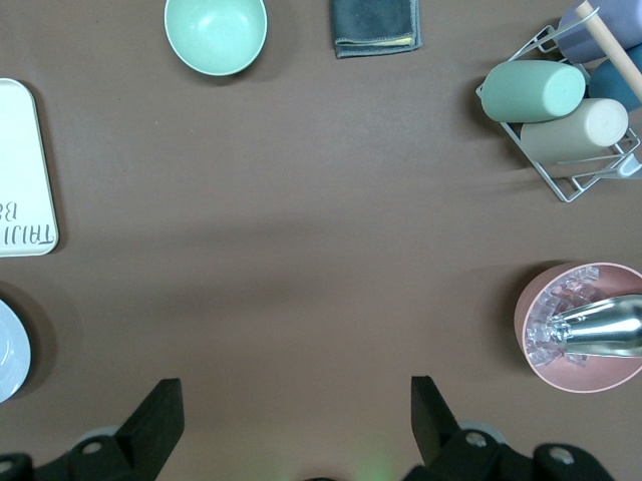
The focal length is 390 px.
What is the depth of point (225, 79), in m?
0.574
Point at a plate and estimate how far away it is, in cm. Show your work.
Pixel: (27, 219)
Endpoints: (29, 91), (29, 255)
Size in pixels = 255 - 91 = 164 px
Actual size ≈ 25.2 cm
Depth = focal length · actual size / size in pixels = 390 · 25.2 / 164 = 59.9 cm
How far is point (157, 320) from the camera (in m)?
0.643
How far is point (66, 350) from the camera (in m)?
0.654
